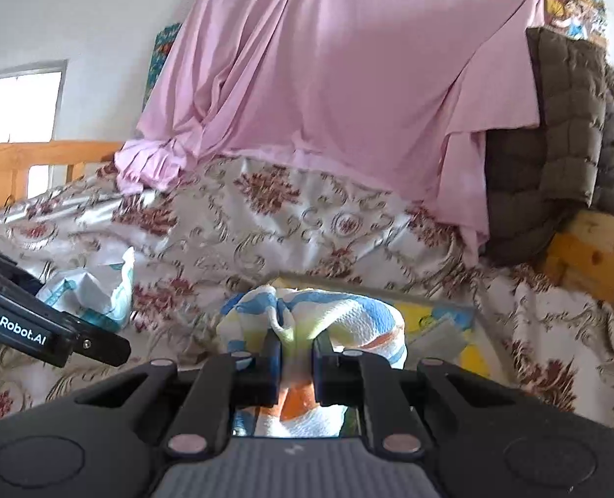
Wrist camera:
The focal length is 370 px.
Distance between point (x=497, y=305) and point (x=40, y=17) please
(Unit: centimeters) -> 216.8 cm.
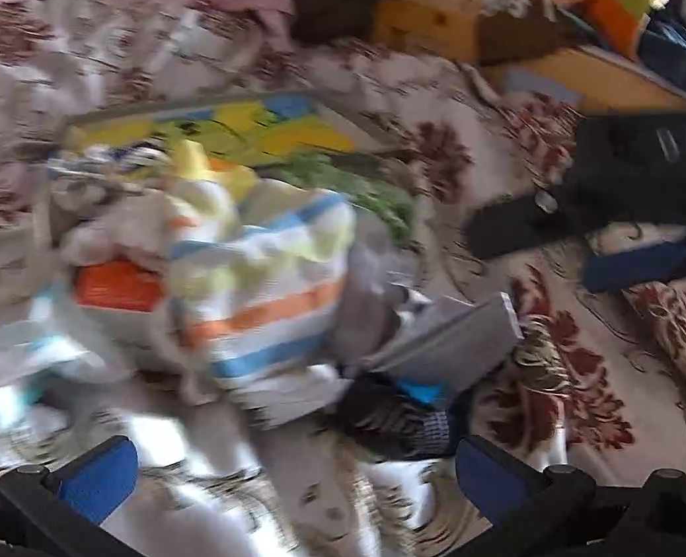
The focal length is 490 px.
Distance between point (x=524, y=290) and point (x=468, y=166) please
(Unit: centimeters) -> 19.4 cm.
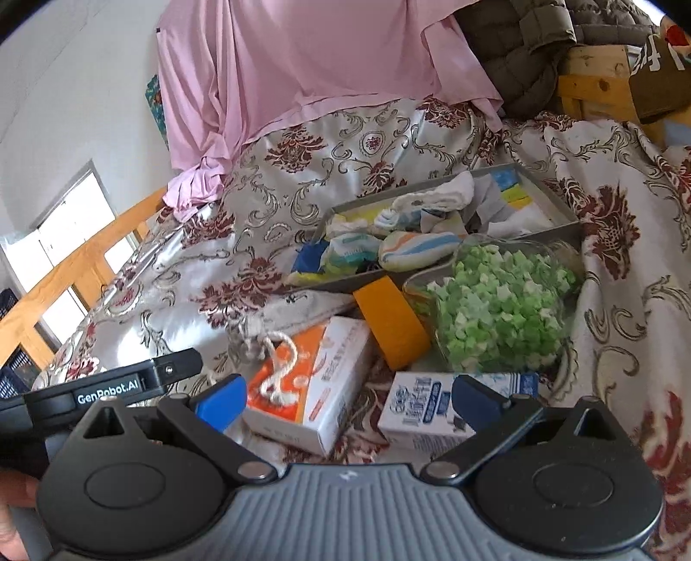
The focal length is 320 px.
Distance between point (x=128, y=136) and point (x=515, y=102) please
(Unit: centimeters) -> 152.8 cm.
